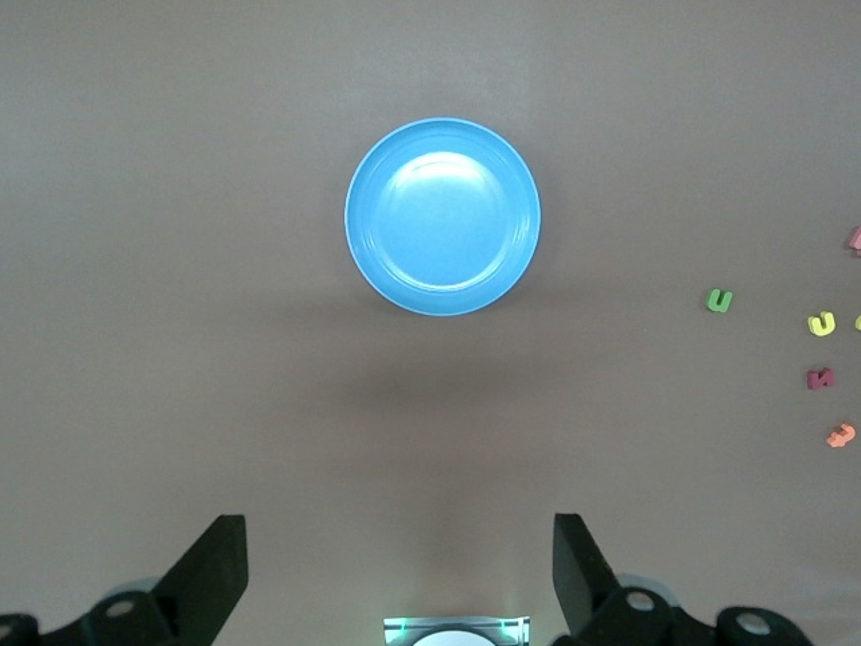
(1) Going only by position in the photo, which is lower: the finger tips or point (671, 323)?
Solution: The finger tips are lower in the photo.
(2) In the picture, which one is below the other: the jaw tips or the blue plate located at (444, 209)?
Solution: The jaw tips appear below the blue plate located at (444, 209) in the picture.
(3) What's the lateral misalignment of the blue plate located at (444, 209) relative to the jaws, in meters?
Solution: I'd say 0.020 m to the right.
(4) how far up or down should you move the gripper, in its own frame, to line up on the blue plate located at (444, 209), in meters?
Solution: Move 0.152 m up.
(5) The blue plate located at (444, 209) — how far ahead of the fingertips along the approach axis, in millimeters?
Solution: Around 388 mm to go.
